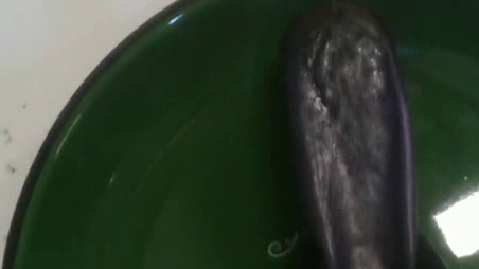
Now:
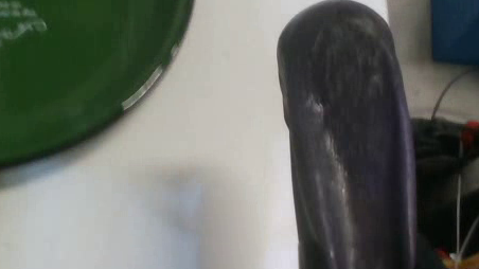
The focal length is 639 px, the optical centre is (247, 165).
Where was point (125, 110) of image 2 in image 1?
out of view
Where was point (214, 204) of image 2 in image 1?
out of view
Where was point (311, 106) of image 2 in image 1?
moved
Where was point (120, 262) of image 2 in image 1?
out of view
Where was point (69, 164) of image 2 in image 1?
out of view
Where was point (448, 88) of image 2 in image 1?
out of view
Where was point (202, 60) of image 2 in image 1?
out of view
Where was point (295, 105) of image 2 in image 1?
moved
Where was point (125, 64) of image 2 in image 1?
out of view
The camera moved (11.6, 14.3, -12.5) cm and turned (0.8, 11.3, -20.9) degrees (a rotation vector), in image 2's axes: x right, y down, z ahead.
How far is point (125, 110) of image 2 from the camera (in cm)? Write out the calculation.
In image 1: out of view, so can't triangulate
Estimated depth ≈ 31.5 cm
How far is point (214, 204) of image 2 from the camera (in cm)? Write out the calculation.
In image 1: out of view, so can't triangulate
Estimated depth ≈ 33.6 cm
